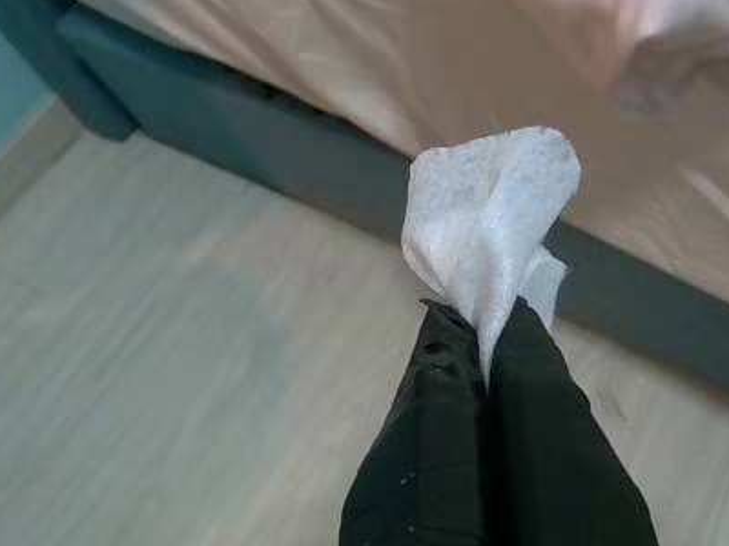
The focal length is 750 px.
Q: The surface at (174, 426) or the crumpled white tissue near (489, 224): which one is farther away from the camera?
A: The surface at (174, 426)
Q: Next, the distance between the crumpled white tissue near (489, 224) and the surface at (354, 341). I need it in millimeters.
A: 669 mm
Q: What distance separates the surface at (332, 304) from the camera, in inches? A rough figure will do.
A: 31 in
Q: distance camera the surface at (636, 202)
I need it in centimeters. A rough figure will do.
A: 44 cm
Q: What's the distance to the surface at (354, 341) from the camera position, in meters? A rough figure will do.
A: 0.76 m
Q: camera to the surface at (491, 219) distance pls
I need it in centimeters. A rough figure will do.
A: 10 cm
